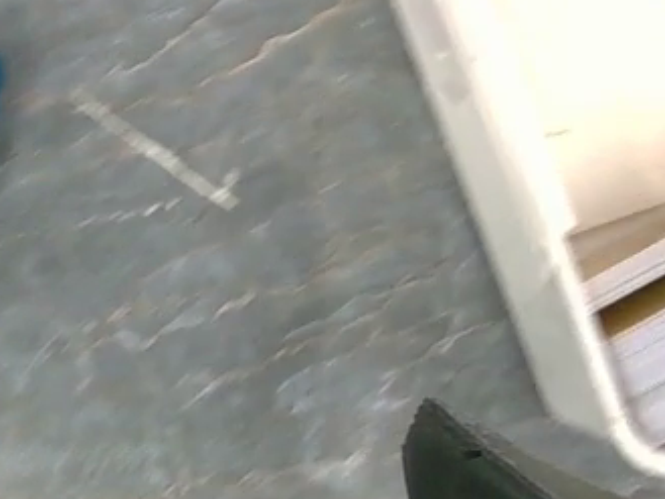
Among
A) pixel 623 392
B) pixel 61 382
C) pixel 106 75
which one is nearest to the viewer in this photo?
pixel 623 392

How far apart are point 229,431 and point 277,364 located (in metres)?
0.028

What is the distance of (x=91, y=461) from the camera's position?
27.9 centimetres

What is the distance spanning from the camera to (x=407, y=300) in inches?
11.93

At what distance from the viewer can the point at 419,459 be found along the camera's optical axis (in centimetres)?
14.5

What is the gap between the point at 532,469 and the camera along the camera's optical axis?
11.2 cm

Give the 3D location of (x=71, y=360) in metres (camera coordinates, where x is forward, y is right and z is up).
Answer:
(0.284, -0.088, -0.037)

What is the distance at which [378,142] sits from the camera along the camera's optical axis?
1.021 feet

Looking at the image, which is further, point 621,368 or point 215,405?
point 215,405

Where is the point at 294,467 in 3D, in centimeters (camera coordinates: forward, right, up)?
(28.8, -1.3, -7.3)

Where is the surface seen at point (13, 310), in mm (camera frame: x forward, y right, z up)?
(284, -108, -20)

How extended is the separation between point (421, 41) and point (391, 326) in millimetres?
96

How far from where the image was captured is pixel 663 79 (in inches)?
12.69

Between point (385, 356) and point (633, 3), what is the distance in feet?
0.484

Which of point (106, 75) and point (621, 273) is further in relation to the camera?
point (106, 75)

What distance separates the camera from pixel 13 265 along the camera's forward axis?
11.29 inches

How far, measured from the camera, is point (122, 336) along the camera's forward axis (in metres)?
0.288

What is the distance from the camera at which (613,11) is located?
0.324 metres

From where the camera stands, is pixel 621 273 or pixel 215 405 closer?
pixel 621 273

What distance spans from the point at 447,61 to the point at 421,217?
52mm

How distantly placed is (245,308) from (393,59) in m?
0.101

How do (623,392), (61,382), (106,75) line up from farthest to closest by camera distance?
(106,75)
(61,382)
(623,392)

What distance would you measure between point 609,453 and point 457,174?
10.5cm
